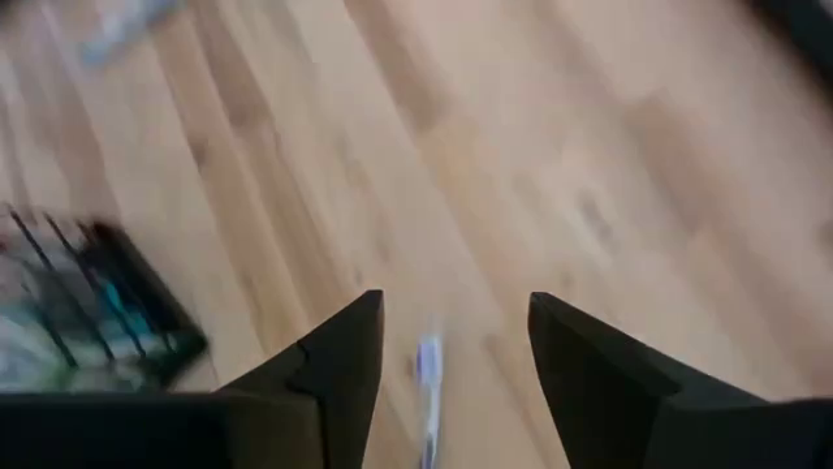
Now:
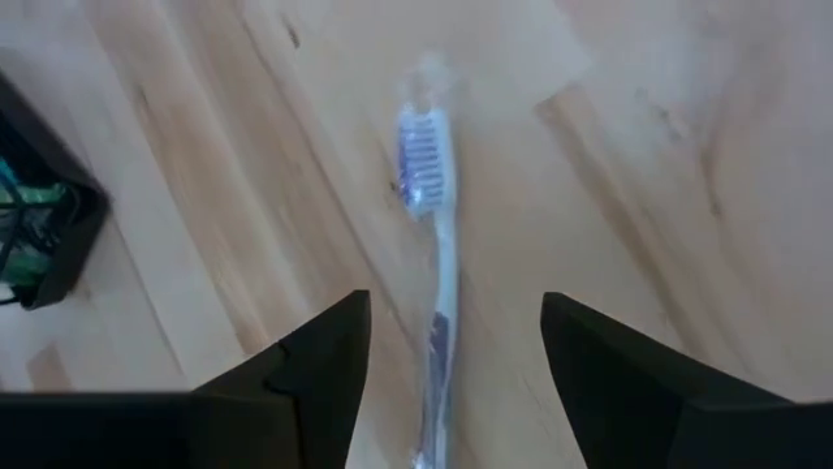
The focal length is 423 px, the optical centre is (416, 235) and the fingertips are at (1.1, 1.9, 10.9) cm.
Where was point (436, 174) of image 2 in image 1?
[435, 371]
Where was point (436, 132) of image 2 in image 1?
[435, 348]
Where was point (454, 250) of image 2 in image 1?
[438, 411]
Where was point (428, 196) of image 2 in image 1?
[430, 382]
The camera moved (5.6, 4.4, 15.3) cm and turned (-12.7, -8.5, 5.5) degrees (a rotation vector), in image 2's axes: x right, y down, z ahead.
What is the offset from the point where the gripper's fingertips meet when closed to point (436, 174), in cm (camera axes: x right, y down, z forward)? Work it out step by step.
In image 1: (435, 371)
Lens distortion: small
Corrected for the turn = (435, 371) rotated by (12.7, 8.5, -5.5) degrees = (505, 269)
Disparity in y = 269 - 174 = 95 px
Pixels from centre = 269 - 235 = 34 px
Depth = (focal length * move down - pixels from centre * move ahead) / disparity = (423 * 4.4 - 34 * 15.3) / 95 = (1861.2 - 520.2) / 95 = 1341 / 95 = 14.1 cm
Right of the camera = (x - centre x) * depth / focal length = (436 - 416) * 14.1 / 423 = 0.7 cm
Down from the camera = (y - centre y) * depth / focal length = (174 - 235) * 14.1 / 423 = -2.0 cm
Offset = (right, down, depth) - fingertips = (0.7, -2.0, 14.1) - (1.1, 1.9, 10.9) = (-0.4, -3.9, 3.2) cm
Between the fingers? no
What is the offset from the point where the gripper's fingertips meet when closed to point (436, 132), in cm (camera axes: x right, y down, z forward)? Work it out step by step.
In image 1: (435, 348)
Lens distortion: small
Corrected for the turn = (435, 348) rotated by (12.7, 8.5, -5.5) degrees = (503, 248)
Disparity in y = 248 - 132 = 116 px
Pixels from centre = 248 - 235 = 13 px
Depth = (focal length * move down - pixels from centre * move ahead) / disparity = (423 * 4.4 - 13 * 15.3) / 116 = (1861.2 - 198.9) / 116 = 1662.3 / 116 = 14.3 cm
Right of the camera = (x - centre x) * depth / focal length = (436 - 416) * 14.3 / 423 = 0.7 cm
Down from the camera = (y - centre y) * depth / focal length = (132 - 235) * 14.3 / 423 = -3.5 cm
Offset = (right, down, depth) - fingertips = (0.7, -3.5, 14.3) - (1.1, 1.9, 10.9) = (-0.4, -5.4, 3.4) cm
Between the fingers? no
